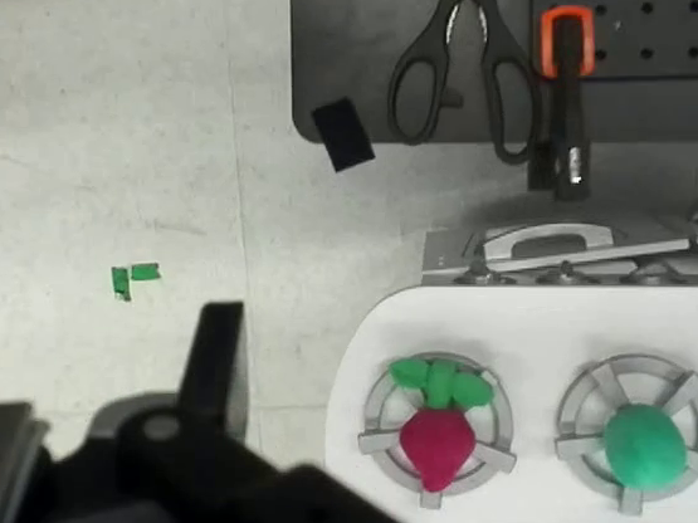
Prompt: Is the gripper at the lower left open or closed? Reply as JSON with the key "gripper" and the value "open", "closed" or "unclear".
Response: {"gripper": "open"}

Prompt: In the actual world, the spot seen at [438, 446] is how far from the spot seen at [533, 386]?
Response: 10.6 cm

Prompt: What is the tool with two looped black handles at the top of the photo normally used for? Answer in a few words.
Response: Cutting things

Prompt: Tell me the distance between the point at [160, 91] and the silver burner seen at [496, 456].
Response: 75.6 cm

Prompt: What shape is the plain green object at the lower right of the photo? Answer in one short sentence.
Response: It is a rounded, egg-like shape.

